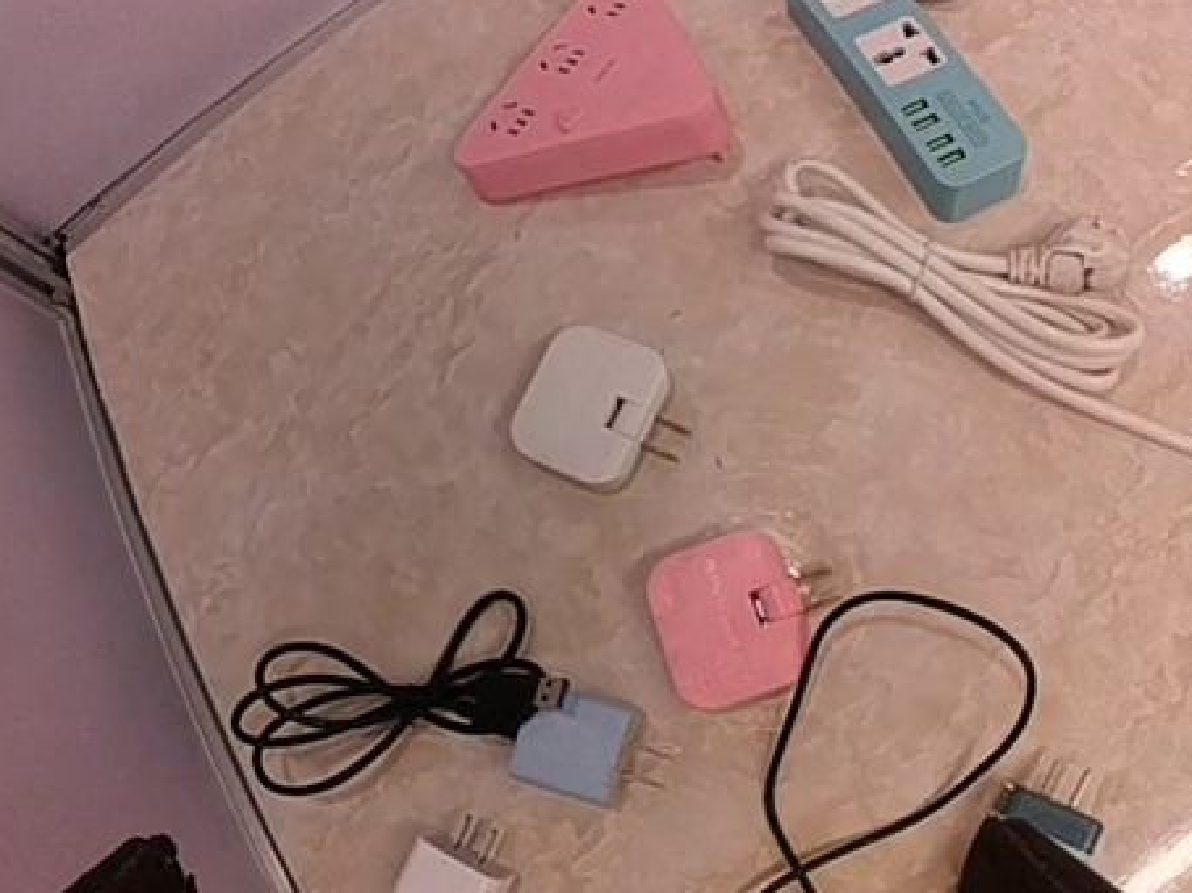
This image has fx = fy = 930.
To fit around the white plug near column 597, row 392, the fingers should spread 2.3 inches.
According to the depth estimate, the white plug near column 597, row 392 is 15.8 inches from the camera.
